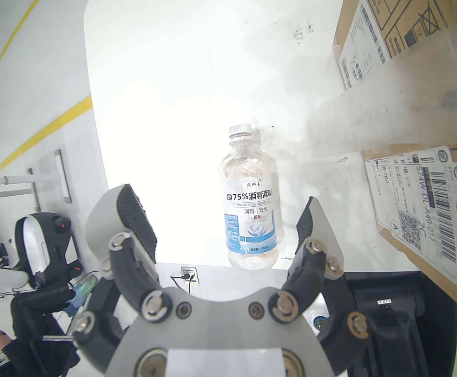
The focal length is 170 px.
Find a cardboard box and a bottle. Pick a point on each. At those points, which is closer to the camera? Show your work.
Cardboard box: at (373, 30), depth ≈ 11.1 cm
Bottle: at (250, 194), depth ≈ 19.1 cm
Depths: 11.1 < 19.1
Closer: cardboard box
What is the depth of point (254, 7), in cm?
21.2
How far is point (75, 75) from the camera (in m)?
1.194
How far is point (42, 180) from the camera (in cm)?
150.4
